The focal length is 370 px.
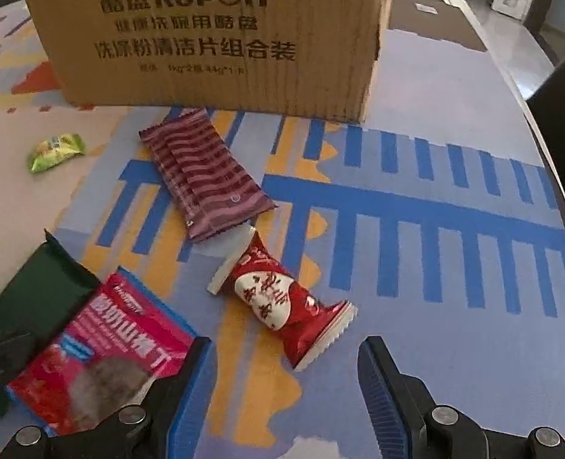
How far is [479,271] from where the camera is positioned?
16.9 cm

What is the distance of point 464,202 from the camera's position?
19.6 cm

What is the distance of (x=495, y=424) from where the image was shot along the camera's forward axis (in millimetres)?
125

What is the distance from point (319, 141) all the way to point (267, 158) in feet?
0.116

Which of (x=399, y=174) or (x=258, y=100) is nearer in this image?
(x=399, y=174)

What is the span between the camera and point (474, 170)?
211 millimetres

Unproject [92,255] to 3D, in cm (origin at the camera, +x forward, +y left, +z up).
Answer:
(17.5, 10.0, -1.3)

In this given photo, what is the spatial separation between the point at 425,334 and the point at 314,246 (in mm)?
68

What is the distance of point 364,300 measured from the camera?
162 millimetres

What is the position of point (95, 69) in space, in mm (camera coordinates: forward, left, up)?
(217, 131, 114)

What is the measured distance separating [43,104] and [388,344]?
326mm

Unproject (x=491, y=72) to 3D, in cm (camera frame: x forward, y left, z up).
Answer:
(29.1, -20.1, 15.5)

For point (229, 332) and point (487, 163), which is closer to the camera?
point (229, 332)

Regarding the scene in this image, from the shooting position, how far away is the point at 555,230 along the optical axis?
0.184 m

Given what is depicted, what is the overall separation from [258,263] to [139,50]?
160 mm

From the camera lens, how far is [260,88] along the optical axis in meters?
0.217

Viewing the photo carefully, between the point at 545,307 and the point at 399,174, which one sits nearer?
the point at 545,307

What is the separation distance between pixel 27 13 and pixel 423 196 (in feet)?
2.346

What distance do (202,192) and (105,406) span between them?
0.114 m

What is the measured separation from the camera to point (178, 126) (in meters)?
0.221

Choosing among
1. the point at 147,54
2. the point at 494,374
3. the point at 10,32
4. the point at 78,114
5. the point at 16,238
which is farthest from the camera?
the point at 10,32

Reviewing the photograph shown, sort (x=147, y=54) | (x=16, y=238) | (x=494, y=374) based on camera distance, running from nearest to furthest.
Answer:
(x=494, y=374), (x=16, y=238), (x=147, y=54)

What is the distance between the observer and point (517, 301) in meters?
0.159
